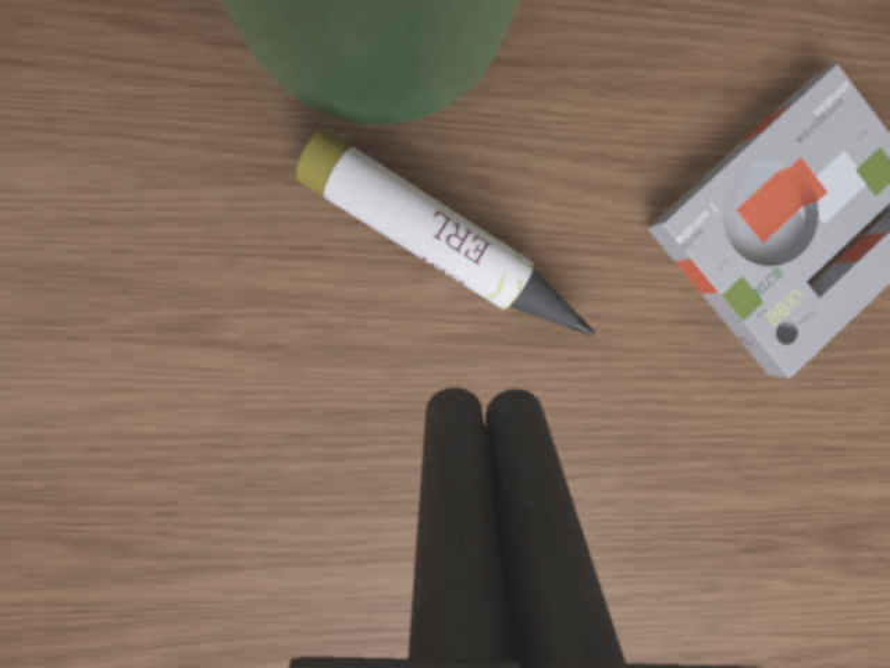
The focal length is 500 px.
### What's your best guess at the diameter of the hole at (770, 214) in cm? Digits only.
4

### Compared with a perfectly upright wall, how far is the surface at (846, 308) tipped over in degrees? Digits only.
90

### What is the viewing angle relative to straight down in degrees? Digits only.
6

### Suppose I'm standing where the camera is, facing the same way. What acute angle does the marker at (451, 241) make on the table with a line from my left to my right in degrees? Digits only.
31

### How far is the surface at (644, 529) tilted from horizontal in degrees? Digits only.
0

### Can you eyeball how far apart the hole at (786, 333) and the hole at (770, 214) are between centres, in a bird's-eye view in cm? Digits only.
4

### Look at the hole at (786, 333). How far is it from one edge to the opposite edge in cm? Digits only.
1

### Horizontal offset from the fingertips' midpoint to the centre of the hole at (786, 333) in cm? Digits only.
12

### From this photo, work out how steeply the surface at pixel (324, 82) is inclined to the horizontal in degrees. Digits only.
89

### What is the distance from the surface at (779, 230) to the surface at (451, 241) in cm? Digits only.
12

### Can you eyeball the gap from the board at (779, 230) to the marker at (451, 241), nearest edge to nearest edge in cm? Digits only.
4

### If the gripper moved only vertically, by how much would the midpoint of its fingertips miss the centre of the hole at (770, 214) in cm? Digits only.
13

